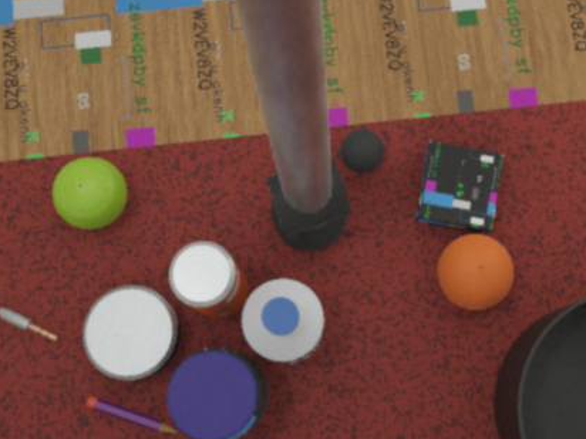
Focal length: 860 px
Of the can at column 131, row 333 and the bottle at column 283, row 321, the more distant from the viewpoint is the can.
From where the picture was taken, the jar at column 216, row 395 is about 69.8 cm away.
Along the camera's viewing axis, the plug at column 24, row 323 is 81.1 cm out.
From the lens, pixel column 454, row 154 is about 80.8 cm away.
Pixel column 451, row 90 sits 160.9 cm from the camera.
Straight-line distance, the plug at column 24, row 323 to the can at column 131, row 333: 10.7 cm.
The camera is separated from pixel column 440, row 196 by 80.1 cm.
